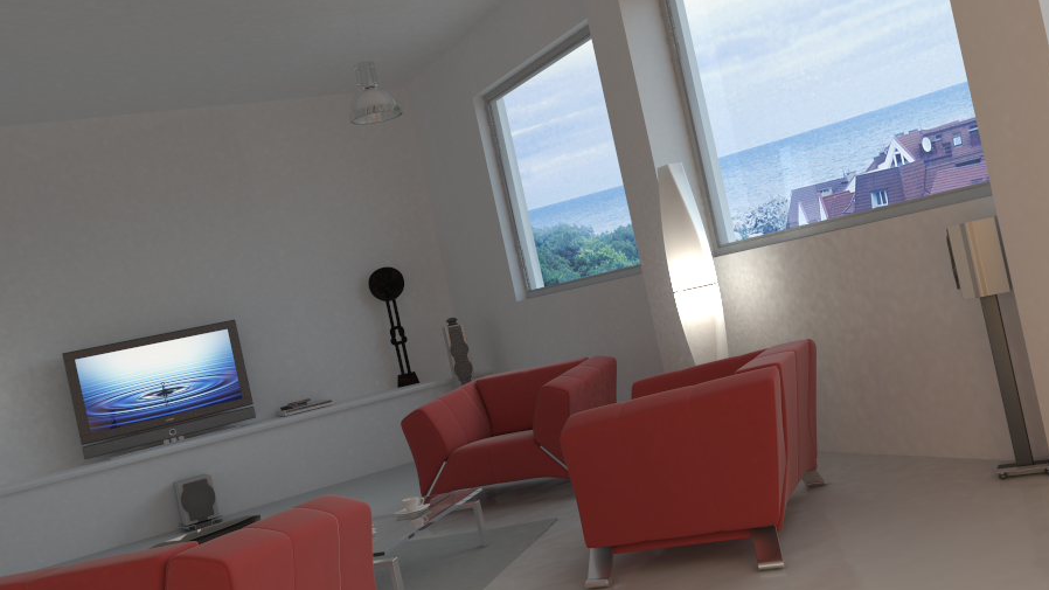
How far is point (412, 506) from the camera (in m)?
5.02
